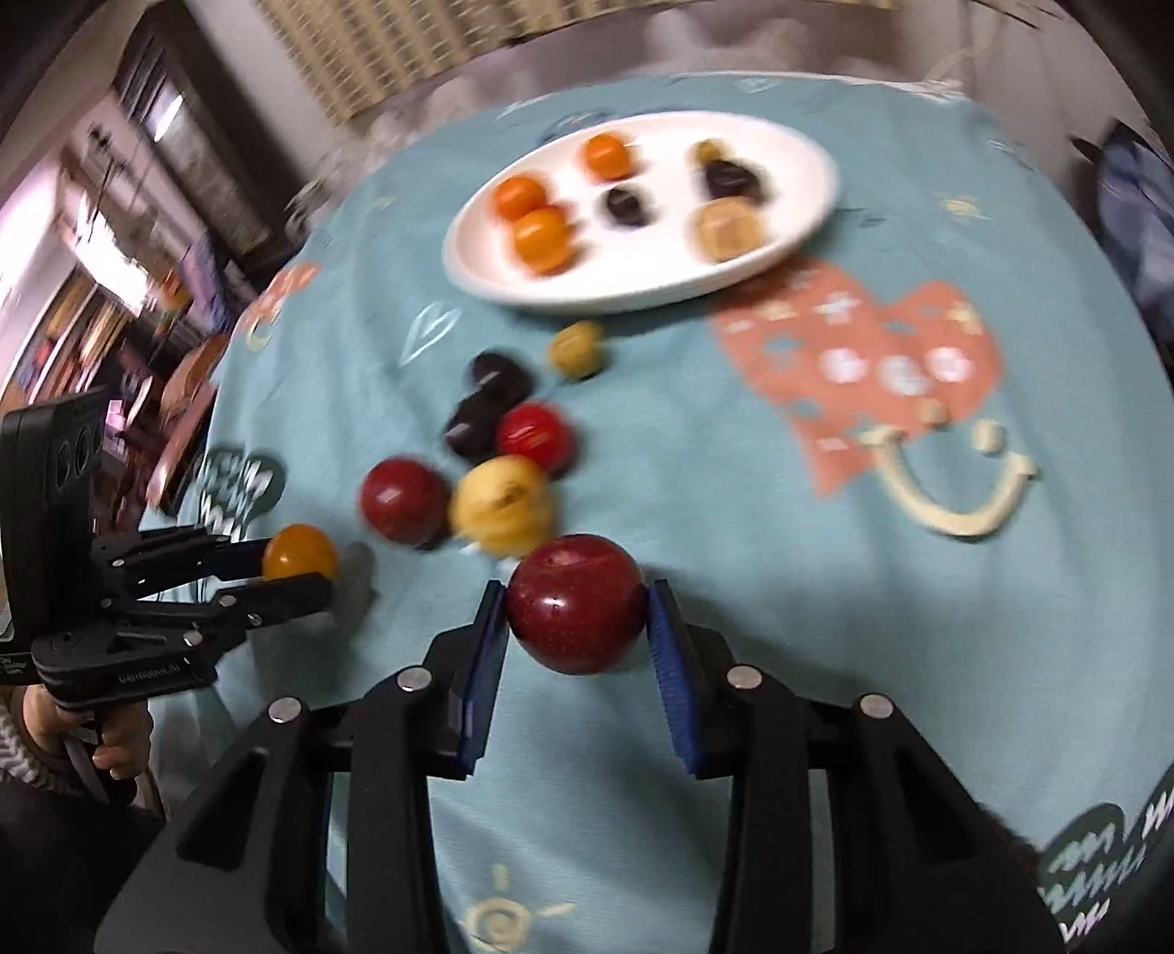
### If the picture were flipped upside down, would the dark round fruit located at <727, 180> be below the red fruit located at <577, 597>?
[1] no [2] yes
2

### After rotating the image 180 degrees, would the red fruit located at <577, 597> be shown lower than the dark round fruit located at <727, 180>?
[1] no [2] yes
1

